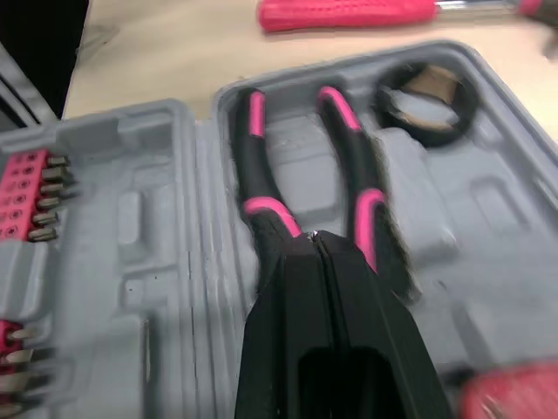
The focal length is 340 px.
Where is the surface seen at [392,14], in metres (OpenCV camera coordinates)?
(0.066, -0.113, 0.198)

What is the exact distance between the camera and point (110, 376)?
0.105 meters

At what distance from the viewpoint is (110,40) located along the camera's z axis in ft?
0.798

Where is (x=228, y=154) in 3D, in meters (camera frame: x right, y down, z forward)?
(-0.022, -0.023, 0.144)

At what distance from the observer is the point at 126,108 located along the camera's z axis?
15.5 centimetres

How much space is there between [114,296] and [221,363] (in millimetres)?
49

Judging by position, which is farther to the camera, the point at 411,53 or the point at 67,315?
the point at 411,53

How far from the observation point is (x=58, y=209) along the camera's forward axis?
14.7 centimetres

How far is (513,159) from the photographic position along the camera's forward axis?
0.139 meters

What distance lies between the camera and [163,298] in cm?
12.1

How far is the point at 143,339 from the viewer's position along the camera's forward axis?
0.361 ft

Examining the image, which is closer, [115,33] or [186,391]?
[186,391]

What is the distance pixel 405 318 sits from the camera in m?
0.063

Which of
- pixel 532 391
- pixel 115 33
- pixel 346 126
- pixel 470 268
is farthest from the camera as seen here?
pixel 115 33

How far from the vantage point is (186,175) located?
0.138m

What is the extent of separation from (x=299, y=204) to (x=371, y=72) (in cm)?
6.9

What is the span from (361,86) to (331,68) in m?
0.016

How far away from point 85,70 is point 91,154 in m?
0.101

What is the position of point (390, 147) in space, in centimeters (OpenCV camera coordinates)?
(4.4, -2.5, 13.8)

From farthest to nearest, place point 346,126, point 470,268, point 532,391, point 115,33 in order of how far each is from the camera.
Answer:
point 115,33 → point 346,126 → point 470,268 → point 532,391

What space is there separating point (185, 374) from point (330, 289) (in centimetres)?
6.4

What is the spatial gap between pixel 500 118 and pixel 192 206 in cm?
13.1

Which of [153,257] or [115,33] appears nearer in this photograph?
[153,257]
